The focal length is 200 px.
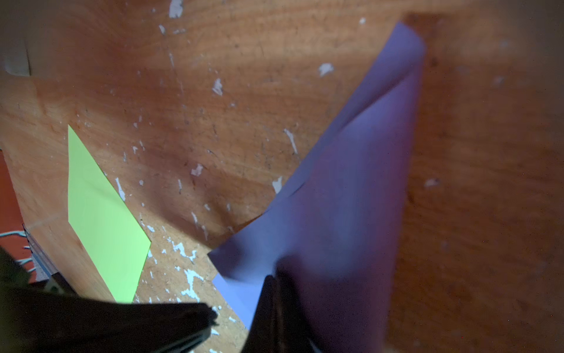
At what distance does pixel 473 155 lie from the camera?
0.054 meters

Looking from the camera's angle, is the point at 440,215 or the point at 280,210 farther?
the point at 280,210

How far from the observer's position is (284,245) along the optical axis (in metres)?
0.087

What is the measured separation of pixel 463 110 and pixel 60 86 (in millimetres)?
293

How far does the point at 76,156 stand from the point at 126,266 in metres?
0.116

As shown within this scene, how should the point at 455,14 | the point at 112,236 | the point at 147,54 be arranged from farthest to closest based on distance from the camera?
the point at 112,236
the point at 147,54
the point at 455,14

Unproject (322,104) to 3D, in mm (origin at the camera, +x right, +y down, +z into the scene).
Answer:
(17, -23, 70)

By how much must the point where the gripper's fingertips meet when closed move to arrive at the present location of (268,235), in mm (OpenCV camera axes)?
(-4, -23, -3)

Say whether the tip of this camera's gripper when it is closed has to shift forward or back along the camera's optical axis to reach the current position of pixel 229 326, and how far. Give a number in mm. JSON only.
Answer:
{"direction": "forward", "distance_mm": 32}

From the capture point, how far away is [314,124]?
0.241ft

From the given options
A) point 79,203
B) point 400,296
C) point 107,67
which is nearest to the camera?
point 400,296

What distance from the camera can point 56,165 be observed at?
0.242 m

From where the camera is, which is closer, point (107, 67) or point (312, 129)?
point (312, 129)

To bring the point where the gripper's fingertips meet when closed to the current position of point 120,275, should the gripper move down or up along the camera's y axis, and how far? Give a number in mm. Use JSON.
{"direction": "down", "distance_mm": 51}

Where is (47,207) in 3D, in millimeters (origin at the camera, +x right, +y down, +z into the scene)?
(-358, 51, 309)

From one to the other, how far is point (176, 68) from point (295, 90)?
7.0 centimetres

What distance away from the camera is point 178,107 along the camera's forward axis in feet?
0.358

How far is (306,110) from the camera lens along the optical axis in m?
0.074

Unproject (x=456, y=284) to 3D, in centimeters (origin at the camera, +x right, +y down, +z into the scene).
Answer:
(5.6, 3.3, 6.2)

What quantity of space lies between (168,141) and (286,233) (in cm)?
8.8

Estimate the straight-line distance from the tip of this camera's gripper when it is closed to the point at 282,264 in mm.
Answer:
14

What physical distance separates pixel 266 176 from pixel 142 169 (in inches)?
4.14

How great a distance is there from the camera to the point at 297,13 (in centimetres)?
6.9

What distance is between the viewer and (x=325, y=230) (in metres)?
0.075

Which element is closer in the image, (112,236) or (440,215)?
(440,215)

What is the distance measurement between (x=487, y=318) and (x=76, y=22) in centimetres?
27.1

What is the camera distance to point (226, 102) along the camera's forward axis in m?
0.092
